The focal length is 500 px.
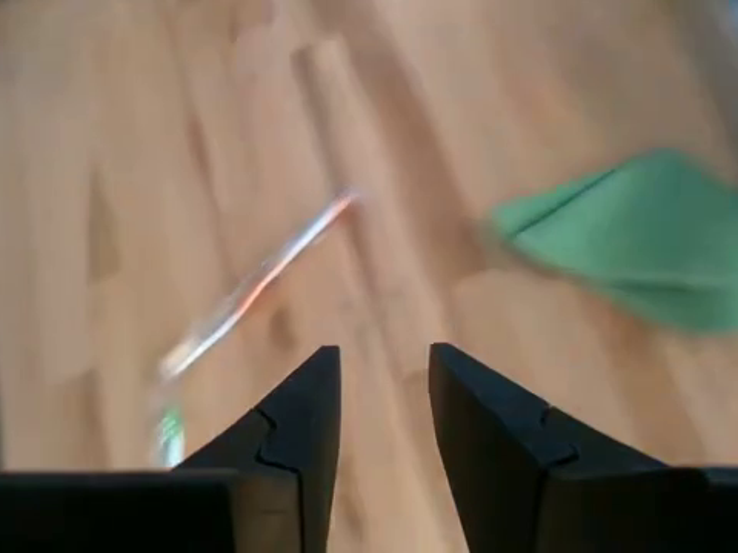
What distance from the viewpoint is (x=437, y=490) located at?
0.314 m

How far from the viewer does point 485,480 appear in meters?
0.075

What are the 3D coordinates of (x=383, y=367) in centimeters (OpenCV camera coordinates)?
(0.9, 6.2, 33.9)

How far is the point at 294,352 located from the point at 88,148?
0.272 metres

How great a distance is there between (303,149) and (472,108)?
5.19 inches

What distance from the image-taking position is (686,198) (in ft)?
1.031

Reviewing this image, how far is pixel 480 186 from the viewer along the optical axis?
35.6 centimetres

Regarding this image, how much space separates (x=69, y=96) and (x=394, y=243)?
0.345 m

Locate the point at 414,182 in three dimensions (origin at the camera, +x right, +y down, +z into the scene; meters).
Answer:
(0.032, -0.069, 0.366)

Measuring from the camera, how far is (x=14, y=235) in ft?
1.387

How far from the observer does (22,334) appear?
1.305 feet

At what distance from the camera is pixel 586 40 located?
0.367 m

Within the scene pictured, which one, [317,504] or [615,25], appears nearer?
[317,504]

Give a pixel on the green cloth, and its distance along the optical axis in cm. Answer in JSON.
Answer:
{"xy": [658, 255], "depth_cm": 30.8}

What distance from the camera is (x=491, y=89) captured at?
372mm

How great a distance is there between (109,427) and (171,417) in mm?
52

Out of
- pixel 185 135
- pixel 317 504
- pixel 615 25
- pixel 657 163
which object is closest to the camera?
pixel 317 504
